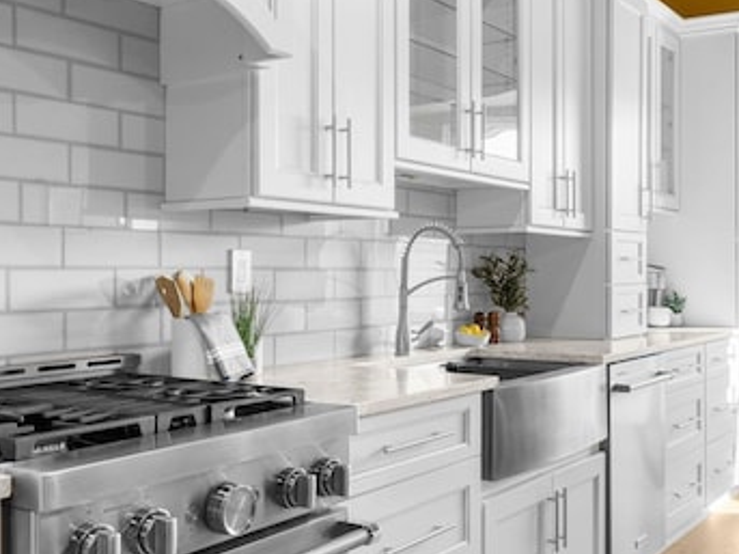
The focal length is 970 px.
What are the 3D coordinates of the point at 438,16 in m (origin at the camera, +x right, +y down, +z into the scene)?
(0.22, -0.83, 3.12)

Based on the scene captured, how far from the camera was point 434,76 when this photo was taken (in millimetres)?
3096

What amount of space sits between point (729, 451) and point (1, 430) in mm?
4145

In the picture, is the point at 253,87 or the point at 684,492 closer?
the point at 253,87

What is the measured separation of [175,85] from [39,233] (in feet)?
1.79

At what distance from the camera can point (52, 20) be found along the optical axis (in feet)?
7.44

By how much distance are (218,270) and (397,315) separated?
91cm

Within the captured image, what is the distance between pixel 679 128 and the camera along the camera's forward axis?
17.4ft

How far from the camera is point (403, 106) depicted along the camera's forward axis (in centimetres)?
290

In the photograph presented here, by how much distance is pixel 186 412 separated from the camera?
5.89 ft

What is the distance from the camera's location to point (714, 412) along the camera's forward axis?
469 centimetres

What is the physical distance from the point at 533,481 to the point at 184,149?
4.62ft

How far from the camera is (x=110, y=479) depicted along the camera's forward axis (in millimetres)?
1496

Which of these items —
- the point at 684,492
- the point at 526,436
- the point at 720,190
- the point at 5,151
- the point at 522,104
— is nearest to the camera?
the point at 5,151

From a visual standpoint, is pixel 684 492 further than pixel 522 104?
Yes

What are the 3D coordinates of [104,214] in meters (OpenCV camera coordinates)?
(-0.65, -0.15, 2.40)

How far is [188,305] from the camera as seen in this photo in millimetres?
2429

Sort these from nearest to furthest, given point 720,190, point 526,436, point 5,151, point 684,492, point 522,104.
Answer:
point 5,151 → point 526,436 → point 522,104 → point 684,492 → point 720,190

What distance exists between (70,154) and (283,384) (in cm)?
76

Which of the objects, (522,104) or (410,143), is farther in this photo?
(522,104)

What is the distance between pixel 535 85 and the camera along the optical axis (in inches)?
147

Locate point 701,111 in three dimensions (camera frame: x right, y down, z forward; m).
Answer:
(1.78, -0.89, 5.24)

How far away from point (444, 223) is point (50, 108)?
6.02 feet
